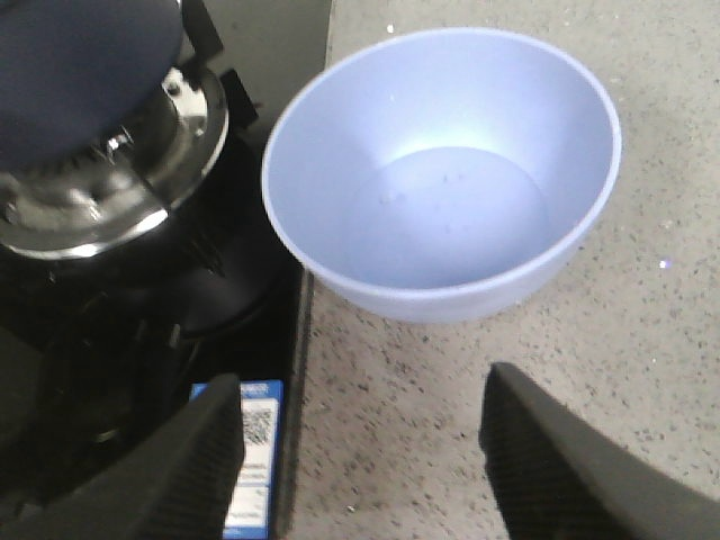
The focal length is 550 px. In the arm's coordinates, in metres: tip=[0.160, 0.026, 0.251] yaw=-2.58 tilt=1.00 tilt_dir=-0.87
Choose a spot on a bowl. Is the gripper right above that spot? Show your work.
Bowl: at (441, 169)
Spot straight below the gripper: (443, 524)
Error right in the picture: about 0.021 m
Error up in the picture: about 0.178 m
Picture right, in the arm's axes = (cos(yaw), sin(yaw)) = (cos(-2.58), sin(-2.58)) = (-0.846, -0.533)
Picture up, in the arm's axes = (-sin(yaw), cos(yaw)) = (0.533, -0.846)
Move = error right * picture right + error up * picture up = 0.021 * (-0.846, -0.533) + 0.178 * (0.533, -0.846) = (0.077, -0.162) m
New position = tip + move = (0.160, 0.026) + (0.077, -0.162) = (0.237, -0.136) m
Length of the move = sqrt(0.077^2 + (-0.162)^2) = 0.179 m
Lined up (within 0.02 m)? 0.179 >= 0.02, so no
